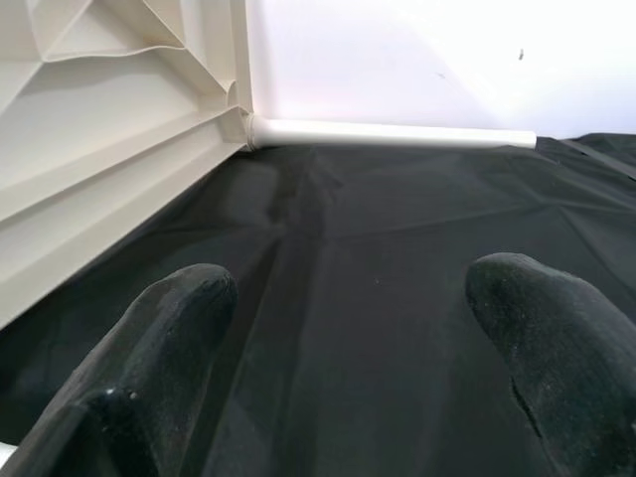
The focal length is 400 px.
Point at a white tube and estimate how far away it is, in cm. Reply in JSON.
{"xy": [265, 131], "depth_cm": 53.1}
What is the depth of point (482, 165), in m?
0.416
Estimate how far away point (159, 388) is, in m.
0.064
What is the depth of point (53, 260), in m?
0.254
